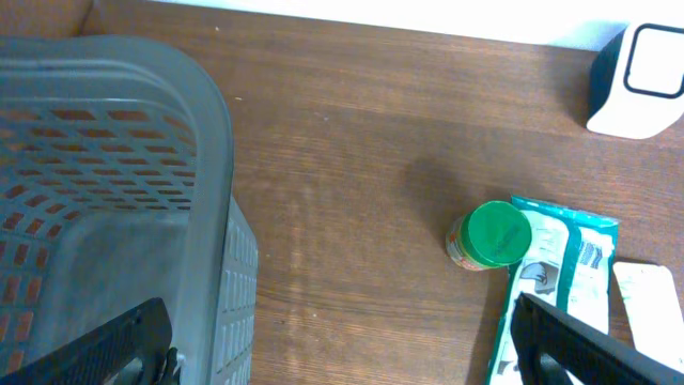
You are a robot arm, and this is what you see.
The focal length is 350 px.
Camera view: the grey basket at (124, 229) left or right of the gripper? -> left
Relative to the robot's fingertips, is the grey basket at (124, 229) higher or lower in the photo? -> higher
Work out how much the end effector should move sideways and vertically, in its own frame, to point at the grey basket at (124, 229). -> left 0.263 metres; down 0.149 metres
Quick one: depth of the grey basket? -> approx. 0.415 metres
